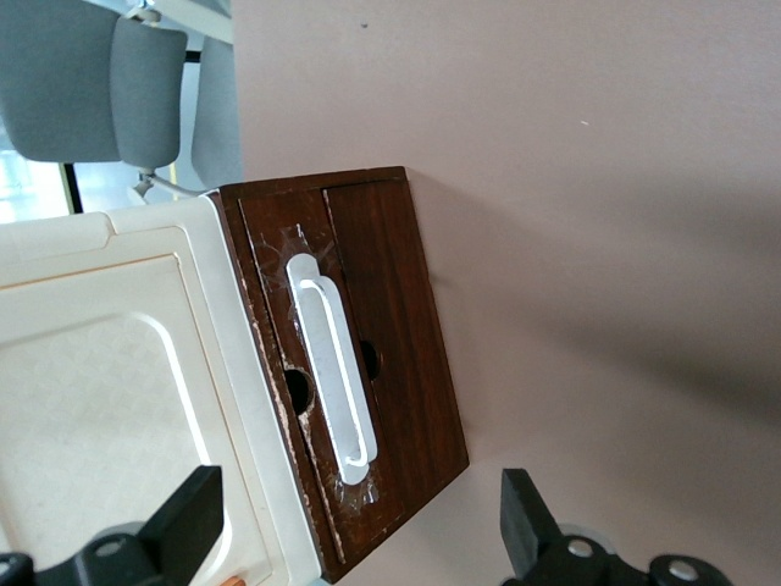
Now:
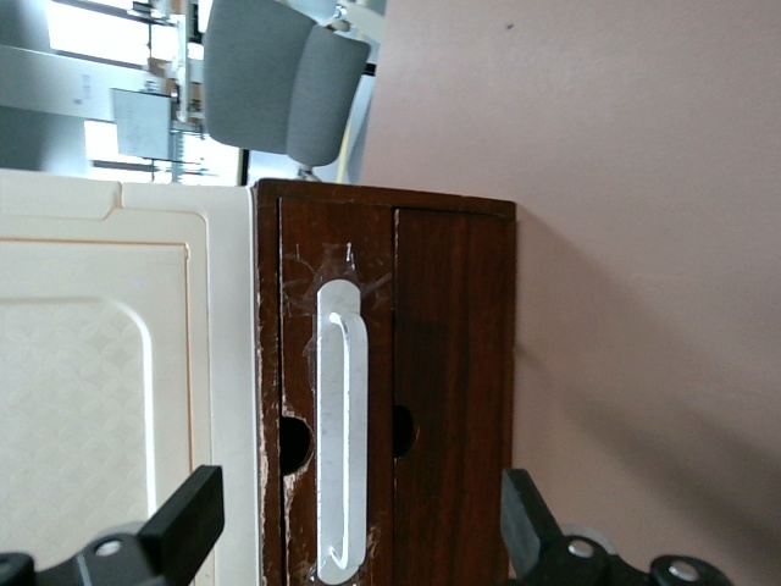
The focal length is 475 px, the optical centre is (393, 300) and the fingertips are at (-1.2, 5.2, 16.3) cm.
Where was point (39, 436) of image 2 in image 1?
[106, 437]
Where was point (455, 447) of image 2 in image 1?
[409, 361]
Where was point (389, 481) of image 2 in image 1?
[372, 399]
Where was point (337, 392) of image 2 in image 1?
[322, 339]
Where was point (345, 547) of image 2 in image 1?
[363, 449]
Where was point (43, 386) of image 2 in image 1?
[96, 396]
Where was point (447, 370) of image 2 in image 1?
[389, 305]
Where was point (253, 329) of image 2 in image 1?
[243, 309]
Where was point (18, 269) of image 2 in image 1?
[49, 304]
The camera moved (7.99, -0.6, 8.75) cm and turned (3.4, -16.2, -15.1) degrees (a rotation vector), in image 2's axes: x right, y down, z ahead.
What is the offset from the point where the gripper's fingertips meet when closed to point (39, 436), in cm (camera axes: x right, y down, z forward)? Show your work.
Same point in image 1: (106, 437)
Lens distortion: small
With the camera's turn undone = (106, 437) rotated by (-3.4, 16.2, 15.1) degrees = (237, 394)
Shift in x = 237 - 39 = 198 px
Pixels from centre = 237 - 393 = -156 px
Depth = (focal length · move right - pixels from centre · move ahead) / shift = (475 · 7.99 - (-156) · 8.75) / 198 = (3795.25 - (-1365)) / 198 = 5160.25 / 198 = 26.1 cm
Right of the camera ≈ -19.7 cm
Down from the camera ≈ 7.5 cm
From the fingertips = (right, down, depth) - fingertips = (-19.7, 7.5, 26.1) - (-1.2, 5.2, 16.3) = (-18.5, 2.3, 9.8) cm
Between the fingers? no
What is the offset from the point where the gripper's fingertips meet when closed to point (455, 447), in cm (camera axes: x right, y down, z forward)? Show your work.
Same point in image 1: (409, 361)
Lens distortion: small
With the camera's turn undone = (409, 361) rotated by (-3.4, 16.2, 15.1) degrees = (526, 414)
Shift in x = 526 - 455 = 71 px
Pixels from centre = 526 - 393 = 133 px
Depth = (focal length · move right - pixels from centre · move ahead) / shift = (475 · 7.99 - 133 · 8.75) / 71 = (3795.25 - 1163.75) / 71 = 2631.5 / 71 = 37.1 cm
Right of the camera = (x - centre x) · depth / focal length = (455 - 393) · 37.1 / 475 = 4.8 cm
Down from the camera = (y - centre y) · depth / focal length = (447 - 300) · 37.1 / 475 = 11.5 cm
From the fingertips = (right, down, depth) - fingertips = (4.8, 11.5, 37.1) - (-1.2, 5.2, 16.3) = (6.0, 6.3, 20.8) cm
Between the fingers? no
